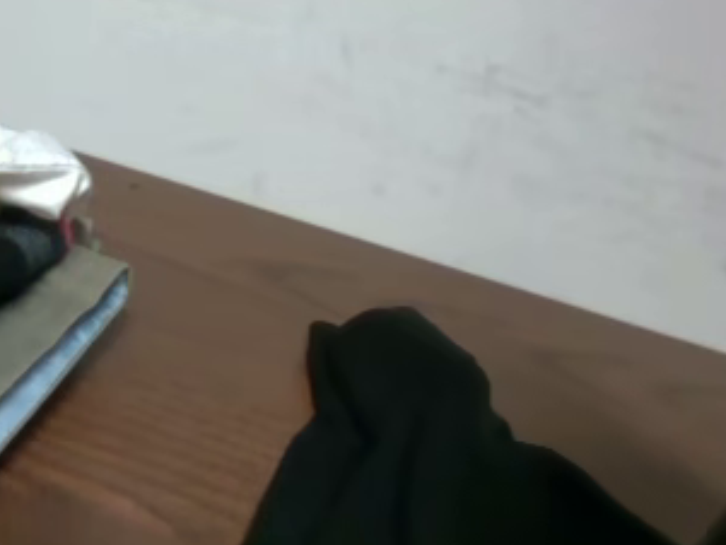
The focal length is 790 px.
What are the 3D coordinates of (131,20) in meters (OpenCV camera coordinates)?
(-0.168, -0.181, 0.566)

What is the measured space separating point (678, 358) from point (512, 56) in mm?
265

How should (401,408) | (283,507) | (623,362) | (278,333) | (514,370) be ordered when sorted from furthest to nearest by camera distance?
(623,362) → (514,370) → (278,333) → (401,408) → (283,507)

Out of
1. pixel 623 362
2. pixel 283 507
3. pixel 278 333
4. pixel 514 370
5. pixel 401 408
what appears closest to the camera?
pixel 283 507

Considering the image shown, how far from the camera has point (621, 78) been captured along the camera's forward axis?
57.9 cm

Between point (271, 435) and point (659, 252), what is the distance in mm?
385

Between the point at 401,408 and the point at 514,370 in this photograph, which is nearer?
the point at 401,408

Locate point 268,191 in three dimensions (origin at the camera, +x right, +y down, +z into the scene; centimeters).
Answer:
(-7.5, -6.3, 61.9)

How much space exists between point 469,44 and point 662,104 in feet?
0.47

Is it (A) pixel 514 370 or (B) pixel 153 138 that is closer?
(A) pixel 514 370

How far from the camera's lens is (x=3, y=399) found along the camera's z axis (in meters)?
0.29

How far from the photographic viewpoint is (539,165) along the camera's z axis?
606 millimetres

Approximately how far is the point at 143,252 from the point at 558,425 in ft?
0.92

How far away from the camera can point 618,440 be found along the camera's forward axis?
48.7cm

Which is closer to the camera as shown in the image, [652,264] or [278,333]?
[278,333]

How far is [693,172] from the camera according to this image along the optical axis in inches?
23.86

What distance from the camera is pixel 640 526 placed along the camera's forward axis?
403 millimetres

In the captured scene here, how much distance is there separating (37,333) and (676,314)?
515 millimetres

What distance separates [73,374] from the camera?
37.0 centimetres

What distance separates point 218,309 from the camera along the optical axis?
468 mm

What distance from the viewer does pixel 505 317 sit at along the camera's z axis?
1.933 ft

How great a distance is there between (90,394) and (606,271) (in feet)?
1.41

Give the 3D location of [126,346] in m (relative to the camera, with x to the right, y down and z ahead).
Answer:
(-0.126, 0.039, 0.405)
